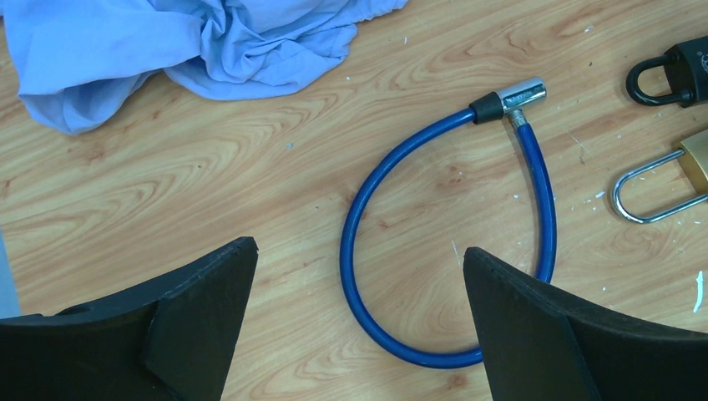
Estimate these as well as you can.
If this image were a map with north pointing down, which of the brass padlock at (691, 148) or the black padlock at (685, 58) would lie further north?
the brass padlock
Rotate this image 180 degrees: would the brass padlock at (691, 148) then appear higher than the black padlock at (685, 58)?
yes
